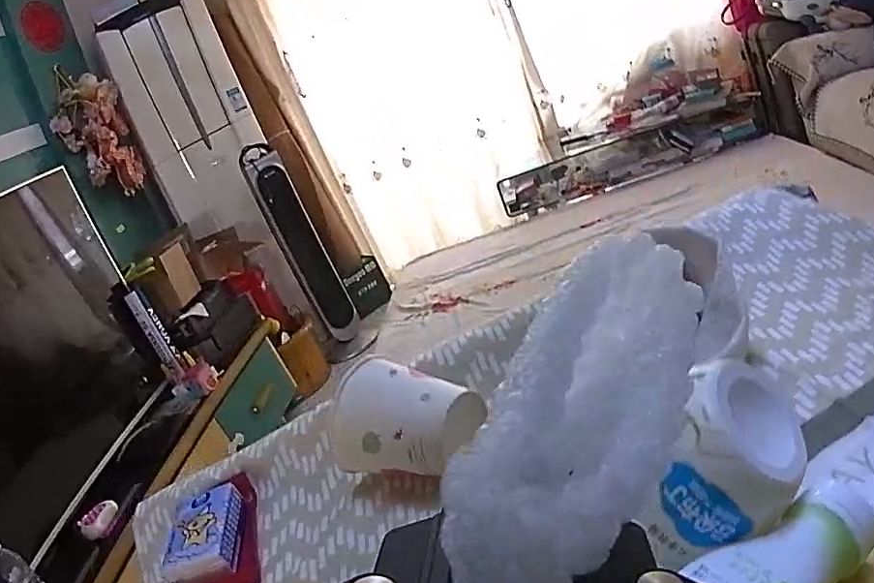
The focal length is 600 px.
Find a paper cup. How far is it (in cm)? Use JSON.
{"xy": [399, 417], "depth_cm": 35.4}
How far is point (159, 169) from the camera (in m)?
2.17
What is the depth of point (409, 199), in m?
2.91
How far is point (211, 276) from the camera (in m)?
2.10
